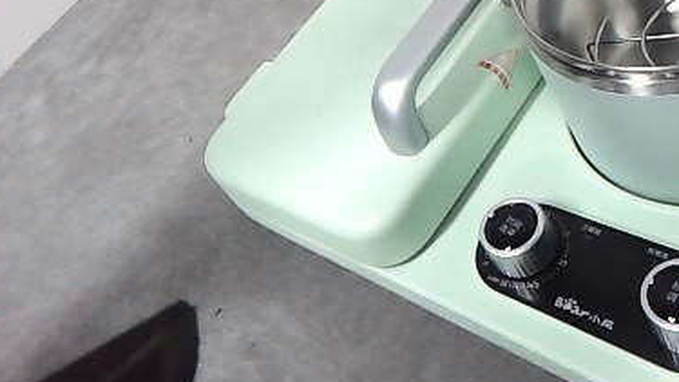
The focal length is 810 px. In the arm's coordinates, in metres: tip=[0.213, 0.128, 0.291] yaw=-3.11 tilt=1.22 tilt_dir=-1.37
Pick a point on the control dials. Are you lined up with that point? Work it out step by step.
Control dials: at (516, 236)
Where the gripper would land if lowered straight down: below the image
Error right in the image: about -0.050 m
Error up in the image: about 0.168 m
Image right, in the arm's axes = (cos(yaw), sin(yaw)) = (cos(-3.11), sin(-3.11)) = (-1.000, -0.032)
Image up, in the arm's axes = (-sin(yaw), cos(yaw)) = (0.032, -1.000)
Move = error right * image right + error up * image up = -0.050 * (-1.000, -0.032) + 0.168 * (0.032, -1.000) = (0.055, -0.166) m
New position = tip + move = (0.213, 0.128) + (0.055, -0.166) = (0.268, -0.038) m
Distance to move = sqrt(0.055^2 + (-0.166)^2) = 0.175 m
Lined up (within 0.02 m)? 0.175 >= 0.02, so no
